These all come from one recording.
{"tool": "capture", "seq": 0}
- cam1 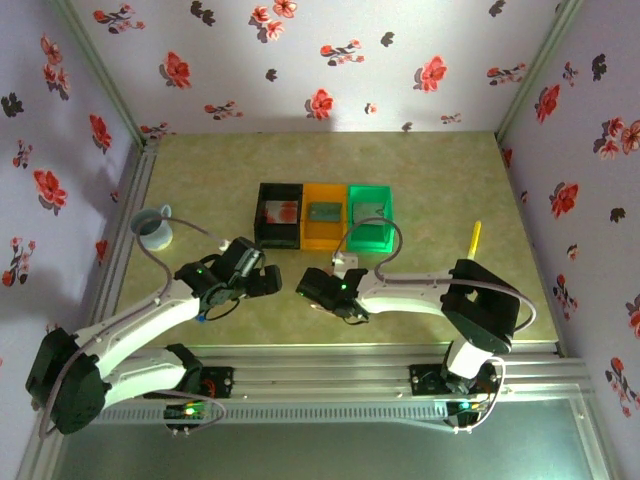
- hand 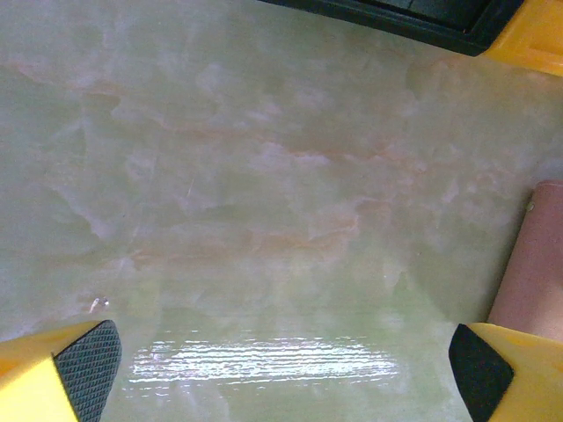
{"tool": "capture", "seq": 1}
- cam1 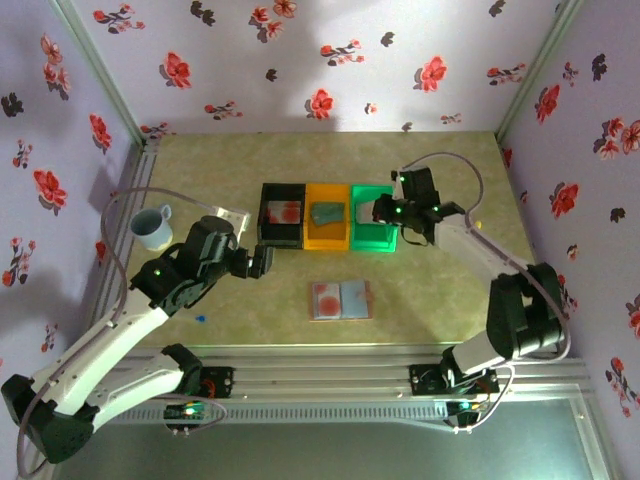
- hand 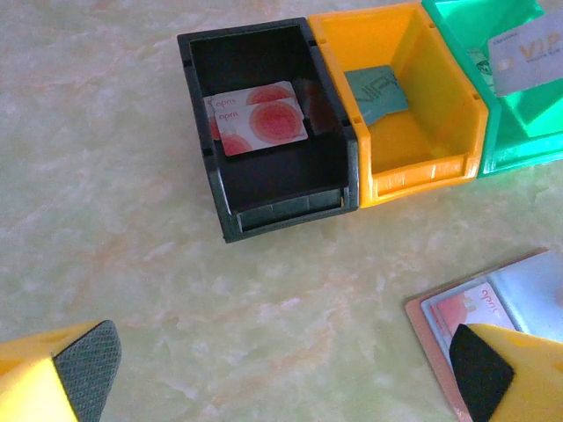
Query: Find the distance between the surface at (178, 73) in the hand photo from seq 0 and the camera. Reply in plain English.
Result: Measured from the camera, the surface at (178, 73) in the hand photo from seq 0 is 160 mm away.
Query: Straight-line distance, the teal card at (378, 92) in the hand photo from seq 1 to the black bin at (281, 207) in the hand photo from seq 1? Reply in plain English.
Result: The Euclidean distance from the teal card at (378, 92) in the hand photo from seq 1 to the black bin at (281, 207) in the hand photo from seq 1 measures 191 mm.
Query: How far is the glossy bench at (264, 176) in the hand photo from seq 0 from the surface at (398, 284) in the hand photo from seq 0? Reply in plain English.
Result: The actual distance between the glossy bench at (264, 176) in the hand photo from seq 0 and the surface at (398, 284) in the hand photo from seq 0 is close to 94 mm.
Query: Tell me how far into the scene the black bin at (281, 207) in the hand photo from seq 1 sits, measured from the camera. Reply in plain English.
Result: The camera is separated from the black bin at (281, 207) in the hand photo from seq 1 by 287 mm.
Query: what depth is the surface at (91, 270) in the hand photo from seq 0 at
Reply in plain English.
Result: The surface at (91, 270) in the hand photo from seq 0 appears at a camera distance of 153 mm.
